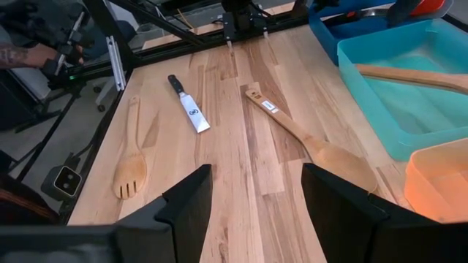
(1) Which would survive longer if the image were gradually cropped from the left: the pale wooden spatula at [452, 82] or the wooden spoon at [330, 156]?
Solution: the pale wooden spatula
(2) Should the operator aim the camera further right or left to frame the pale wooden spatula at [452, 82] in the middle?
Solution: right
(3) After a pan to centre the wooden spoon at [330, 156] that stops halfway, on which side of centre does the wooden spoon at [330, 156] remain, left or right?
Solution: right
